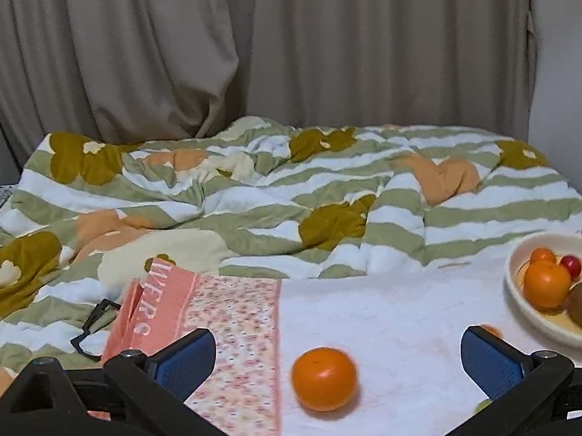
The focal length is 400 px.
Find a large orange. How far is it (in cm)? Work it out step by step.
Position in the image: (324, 372)
Edges: (291, 379), (356, 379)
Size in pixels = 356 - 291 = 65 px
Real size ≈ 5.6 cm
Distance from the camera = focal length × real size / size in pixels = 400 × 5.6 / 65 = 34.5 cm
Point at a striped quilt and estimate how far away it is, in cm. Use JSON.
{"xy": [264, 197], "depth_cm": 96.6}
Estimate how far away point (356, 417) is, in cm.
33.4
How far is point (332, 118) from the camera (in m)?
1.519
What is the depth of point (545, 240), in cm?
48.9
